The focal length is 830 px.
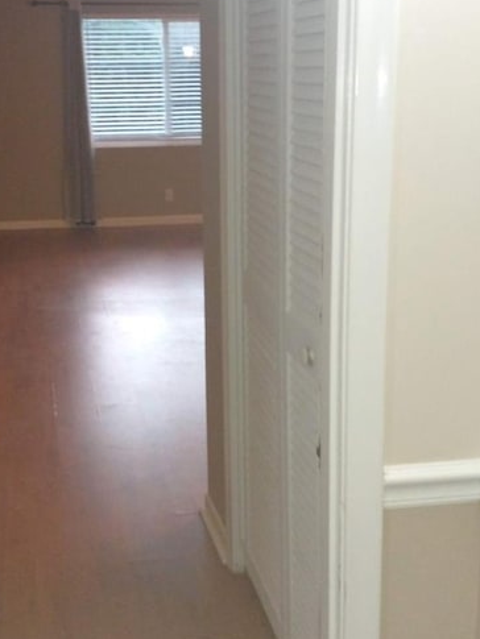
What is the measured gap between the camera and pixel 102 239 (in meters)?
7.36

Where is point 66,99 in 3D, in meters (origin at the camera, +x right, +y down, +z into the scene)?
(-1.58, -2.01, 7.41)

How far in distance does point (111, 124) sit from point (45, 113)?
63 cm

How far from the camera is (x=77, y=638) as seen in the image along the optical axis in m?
2.19

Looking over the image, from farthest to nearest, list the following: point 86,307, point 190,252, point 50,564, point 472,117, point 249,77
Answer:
point 190,252
point 86,307
point 50,564
point 249,77
point 472,117

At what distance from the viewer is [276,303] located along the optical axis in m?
1.92

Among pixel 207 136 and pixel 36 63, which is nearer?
pixel 207 136

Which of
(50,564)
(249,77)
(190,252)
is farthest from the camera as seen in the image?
(190,252)

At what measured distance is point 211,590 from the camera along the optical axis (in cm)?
240

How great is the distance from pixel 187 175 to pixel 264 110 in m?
6.11

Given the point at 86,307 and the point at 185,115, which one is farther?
the point at 185,115

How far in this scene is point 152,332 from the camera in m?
4.77

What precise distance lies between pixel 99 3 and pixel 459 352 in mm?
6885

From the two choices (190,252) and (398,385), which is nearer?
(398,385)

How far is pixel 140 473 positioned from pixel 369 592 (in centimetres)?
187

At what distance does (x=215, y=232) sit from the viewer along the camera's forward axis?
7.79ft

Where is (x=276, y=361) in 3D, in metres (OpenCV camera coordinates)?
(0.08, 0.10, 1.97)

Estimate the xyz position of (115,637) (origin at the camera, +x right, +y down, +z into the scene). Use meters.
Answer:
(-0.33, 0.84, 2.20)

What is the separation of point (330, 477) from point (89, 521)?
1672mm

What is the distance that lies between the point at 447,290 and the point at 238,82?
3.48 ft

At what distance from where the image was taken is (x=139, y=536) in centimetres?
266

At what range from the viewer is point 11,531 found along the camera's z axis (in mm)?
2681

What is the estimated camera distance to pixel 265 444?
2.13m
